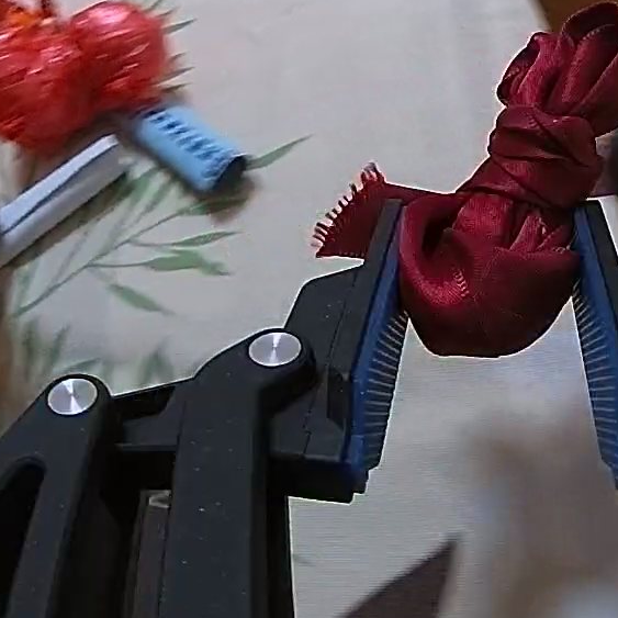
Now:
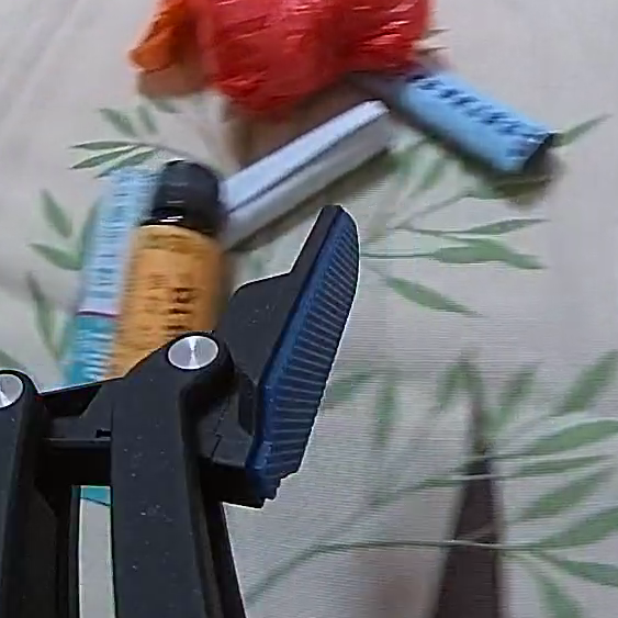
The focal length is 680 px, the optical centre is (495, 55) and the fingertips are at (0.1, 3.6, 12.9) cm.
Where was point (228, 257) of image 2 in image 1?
[3, 271]
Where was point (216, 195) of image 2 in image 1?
out of view
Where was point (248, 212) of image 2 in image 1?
[16, 233]
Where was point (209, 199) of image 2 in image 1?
out of view
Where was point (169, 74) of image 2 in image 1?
out of view
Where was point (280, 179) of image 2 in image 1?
[37, 205]
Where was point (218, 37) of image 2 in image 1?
out of view
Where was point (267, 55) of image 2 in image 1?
[26, 102]
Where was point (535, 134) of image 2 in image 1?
[225, 157]
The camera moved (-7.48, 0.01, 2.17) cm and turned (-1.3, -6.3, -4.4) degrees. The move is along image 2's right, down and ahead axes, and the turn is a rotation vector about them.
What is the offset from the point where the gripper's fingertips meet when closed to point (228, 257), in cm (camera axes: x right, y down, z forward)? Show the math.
Match in image 1: (3, 271)
Lens distortion: too large to triangulate
Estimated depth ≈ 17.3 cm
Right of the camera ≈ -7.4 cm
Down from the camera ≈ 5.6 cm
From the fingertips = (right, down, depth) − fingertips = (-7.4, 5.6, 17.3) − (0.1, 3.6, 12.9) = (-7.5, 2.0, 4.4) cm
Is that point where the fingertips would close? no
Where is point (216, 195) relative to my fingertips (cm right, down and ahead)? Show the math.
Match in image 1: out of view, so can't triangulate
Estimated depth ≈ 16.4 cm
Right of the camera ≈ -7.3 cm
Down from the camera ≈ 3.7 cm
From the fingertips = (right, down, depth) − fingertips = (-7.3, 3.7, 16.4) − (0.1, 3.6, 12.9) = (-7.4, 0.1, 3.5) cm
Is that point where the fingertips would close? no
